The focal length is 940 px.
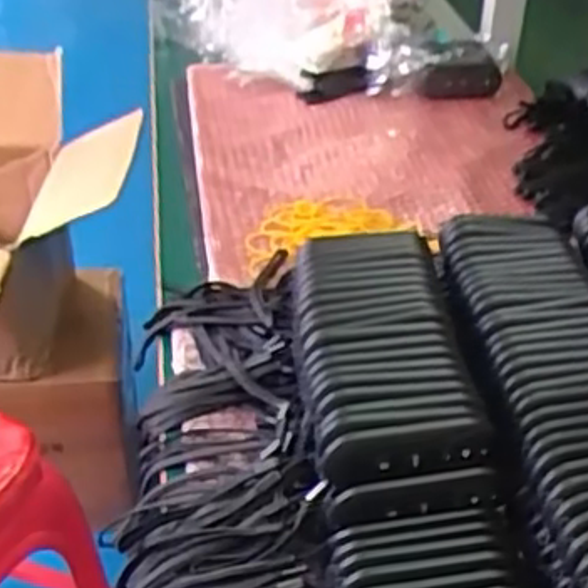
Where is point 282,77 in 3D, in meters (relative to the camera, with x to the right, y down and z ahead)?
(-0.009, -0.239, 1.136)

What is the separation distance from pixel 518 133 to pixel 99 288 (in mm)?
827

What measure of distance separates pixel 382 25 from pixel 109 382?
2.028ft

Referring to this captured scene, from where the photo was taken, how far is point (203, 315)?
721 millimetres

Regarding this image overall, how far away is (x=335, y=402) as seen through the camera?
1.702ft

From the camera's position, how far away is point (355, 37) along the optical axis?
114.0 cm

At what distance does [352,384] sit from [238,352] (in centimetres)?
15.4

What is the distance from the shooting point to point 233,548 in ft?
1.670

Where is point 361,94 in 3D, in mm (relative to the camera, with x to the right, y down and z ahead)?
(80, -222, 1125)

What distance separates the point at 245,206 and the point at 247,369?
0.915ft

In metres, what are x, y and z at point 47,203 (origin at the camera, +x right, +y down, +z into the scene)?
(-0.360, -0.125, 1.494)

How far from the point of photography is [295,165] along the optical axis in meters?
0.954

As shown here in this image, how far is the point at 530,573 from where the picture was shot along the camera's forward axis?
0.473m

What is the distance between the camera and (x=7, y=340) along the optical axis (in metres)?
1.336

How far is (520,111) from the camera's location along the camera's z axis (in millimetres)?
1067

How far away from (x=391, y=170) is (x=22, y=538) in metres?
0.551

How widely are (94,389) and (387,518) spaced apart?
3.153 ft

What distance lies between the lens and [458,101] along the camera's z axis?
1.114 metres
